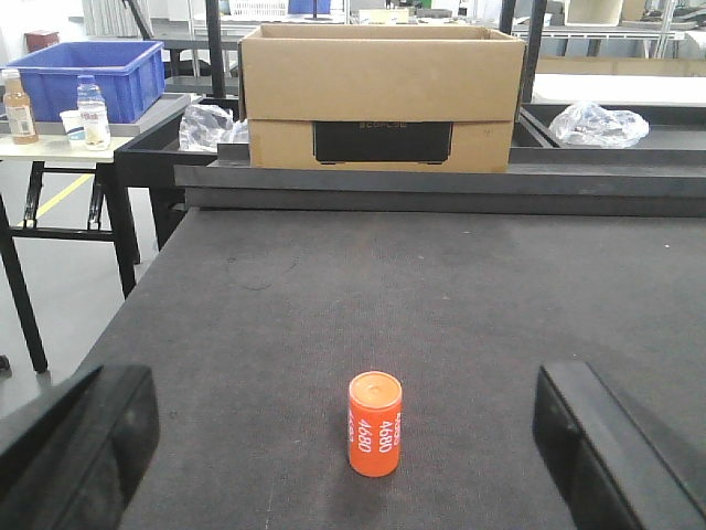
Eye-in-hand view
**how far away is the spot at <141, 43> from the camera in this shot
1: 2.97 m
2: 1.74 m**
2: 1.74 m

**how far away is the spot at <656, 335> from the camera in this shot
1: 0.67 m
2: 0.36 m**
1: 0.67 m

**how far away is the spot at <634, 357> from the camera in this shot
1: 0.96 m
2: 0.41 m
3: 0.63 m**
3: 0.63 m

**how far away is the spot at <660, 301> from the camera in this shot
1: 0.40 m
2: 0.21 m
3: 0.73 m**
3: 0.73 m

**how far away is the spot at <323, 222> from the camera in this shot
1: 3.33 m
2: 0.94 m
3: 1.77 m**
2: 0.94 m

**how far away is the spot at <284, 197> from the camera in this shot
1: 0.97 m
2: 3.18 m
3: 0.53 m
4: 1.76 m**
1: 0.97 m

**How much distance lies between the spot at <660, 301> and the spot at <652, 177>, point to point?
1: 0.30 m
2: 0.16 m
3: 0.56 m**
1: 0.30 m

